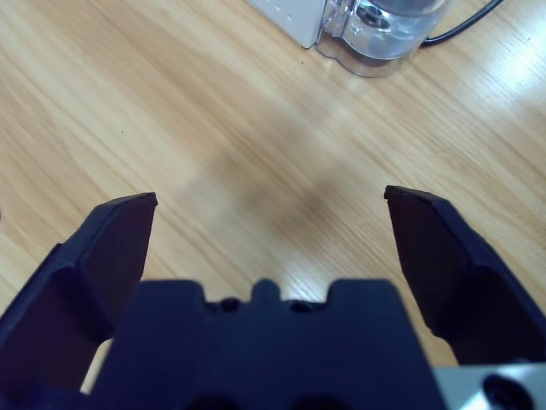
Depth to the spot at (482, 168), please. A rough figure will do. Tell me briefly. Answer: About 243mm.
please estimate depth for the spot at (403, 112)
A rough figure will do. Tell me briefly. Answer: Its depth is about 248mm.
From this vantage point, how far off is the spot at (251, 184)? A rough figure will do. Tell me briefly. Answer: About 237mm from the camera.
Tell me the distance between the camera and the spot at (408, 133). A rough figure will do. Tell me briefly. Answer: Around 246mm.
